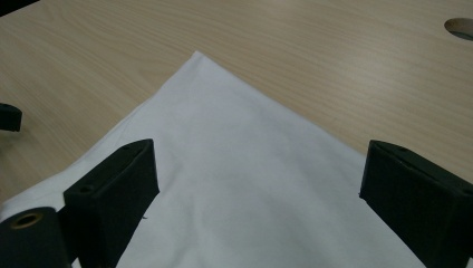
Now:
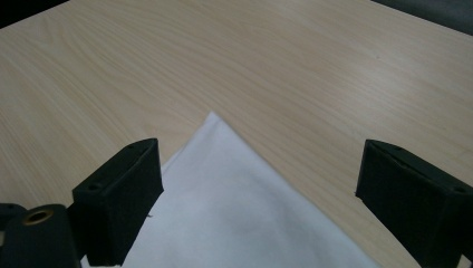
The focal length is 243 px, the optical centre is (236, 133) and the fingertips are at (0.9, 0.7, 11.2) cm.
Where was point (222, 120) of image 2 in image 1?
[206, 56]
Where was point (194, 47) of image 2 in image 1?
[180, 13]
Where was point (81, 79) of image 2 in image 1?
[82, 44]
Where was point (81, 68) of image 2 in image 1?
[81, 36]
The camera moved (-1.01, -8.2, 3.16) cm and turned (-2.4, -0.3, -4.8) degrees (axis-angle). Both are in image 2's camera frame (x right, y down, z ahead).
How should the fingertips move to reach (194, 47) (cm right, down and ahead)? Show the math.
In image 1: (180, 13)
Lens distortion: small
Without the rotation = (180, 13) rotated by (2.4, 0.3, 4.8) degrees = (191, -4)
Parallax in y = -4 − 47 = -51 px
Pixels from centre = -4 − 133 = -137 px
Depth = (focal length × move down − pixels from centre × move ahead) / parallax = (243 × (-8.2) − (-137) × 3.16) / (-51) = (-1992.6 − (-432.92)) / (-51) = -1559.68 / (-51) = 30.6 cm
Right of the camera = (x − centre x) × depth / focal length = (194 − 236) × 30.6 / 243 = -5.3 cm
Down from the camera = (y − centre y) × depth / focal length = (47 − 133) × 30.6 / 243 = -10.8 cm
From the fingertips = (right, down, depth) − fingertips = (-5.3, -10.8, 30.6) − (0.9, 0.7, 11.2) = (-6.2, -11.5, 19.4) cm
Would the fingertips close on that exact spot? no
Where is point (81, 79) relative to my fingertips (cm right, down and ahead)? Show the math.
In image 1: (82, 44)
Lens distortion: small
Without the rotation = (82, 44) rotated by (2.4, 0.3, 4.8) degrees = (90, 20)
Parallax in y = 20 − 79 = -59 px
Pixels from centre = 20 − 133 = -113 px
Depth = (focal length × move down − pixels from centre × move ahead) / parallax = (243 × (-8.2) − (-113) × 3.16) / (-59) = (-1992.6 − (-357.08)) / (-59) = -1635.52 / (-59) = 27.7 cm
Right of the camera = (x − centre x) × depth / focal length = (81 − 236) × 27.7 / 243 = -17.7 cm
Down from the camera = (y − centre y) × depth / focal length = (79 − 133) × 27.7 / 243 = -6.2 cm
From the fingertips = (right, down, depth) − fingertips = (-17.7, -6.2, 27.7) − (0.9, 0.7, 11.2) = (-18.6, -6.9, 16.5) cm
Would the fingertips close on that exact spot? no
